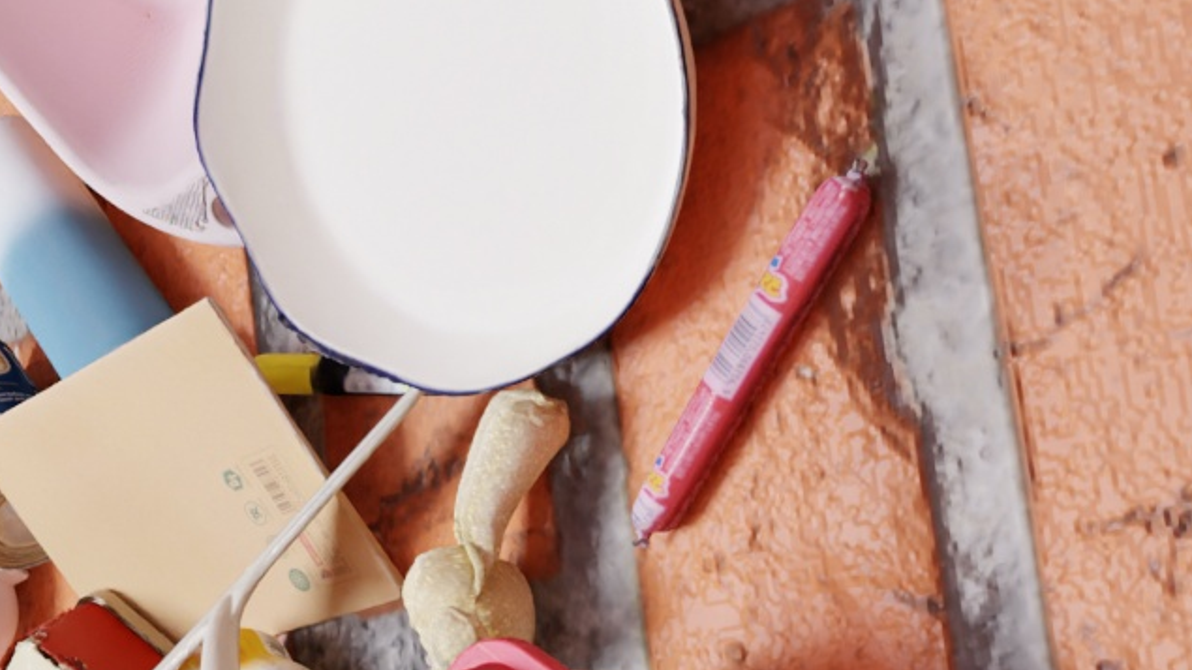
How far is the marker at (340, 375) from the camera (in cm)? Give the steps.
Edges: (266, 382), (404, 383)
Real size across the line of sight ≈ 5.9 cm
Apparent size = √((404 − 266)² + (383 − 382)²) = 138 px
Focal length ≈ 1720 px
Distance from the camera = focal length × real size / apparent size = 1720 × 5.9 / 138 = 73.5 cm
